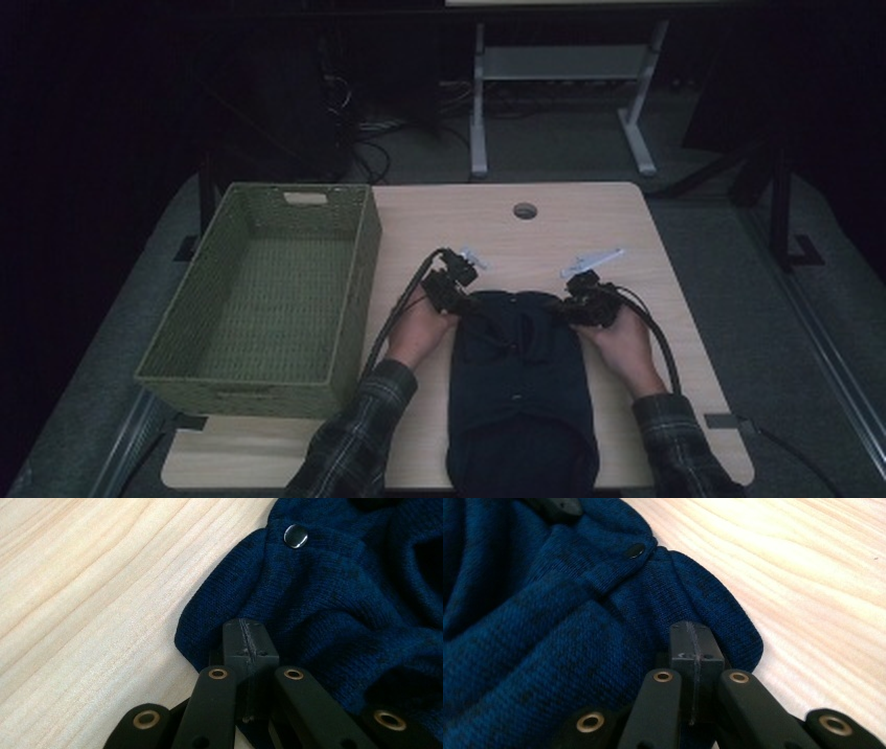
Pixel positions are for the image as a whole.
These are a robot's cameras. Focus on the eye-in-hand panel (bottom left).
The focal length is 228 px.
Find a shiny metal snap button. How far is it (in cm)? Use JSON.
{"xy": [296, 535], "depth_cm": 11.6}
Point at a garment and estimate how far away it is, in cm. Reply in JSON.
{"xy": [334, 603], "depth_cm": 10.3}
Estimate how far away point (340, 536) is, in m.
0.112
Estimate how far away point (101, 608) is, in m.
0.120
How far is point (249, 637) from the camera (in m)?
0.086
